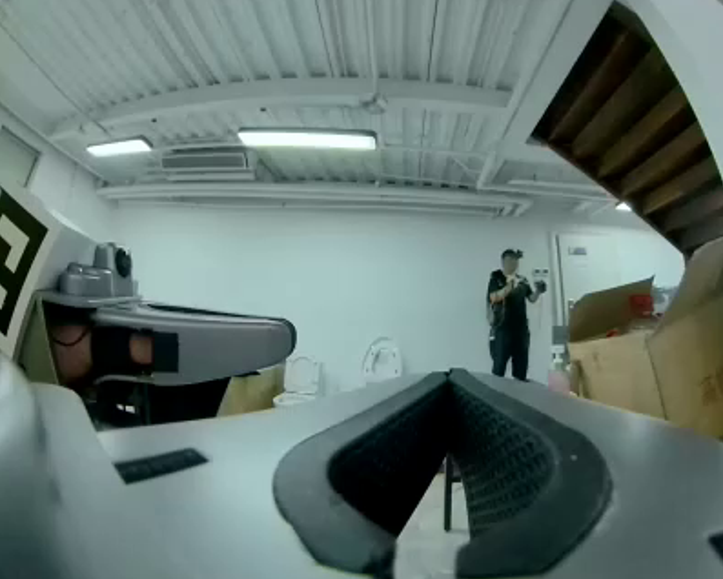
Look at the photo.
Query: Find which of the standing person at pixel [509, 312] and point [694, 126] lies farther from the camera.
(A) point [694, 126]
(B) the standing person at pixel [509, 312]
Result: B
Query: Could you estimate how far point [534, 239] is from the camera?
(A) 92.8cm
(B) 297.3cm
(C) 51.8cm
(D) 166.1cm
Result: B
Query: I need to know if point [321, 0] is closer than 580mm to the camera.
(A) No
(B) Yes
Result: A
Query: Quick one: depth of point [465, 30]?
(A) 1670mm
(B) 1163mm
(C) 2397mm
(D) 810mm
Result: B
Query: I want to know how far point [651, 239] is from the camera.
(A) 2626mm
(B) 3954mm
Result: A
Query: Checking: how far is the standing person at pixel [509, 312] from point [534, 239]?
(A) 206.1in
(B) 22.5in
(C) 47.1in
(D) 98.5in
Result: C
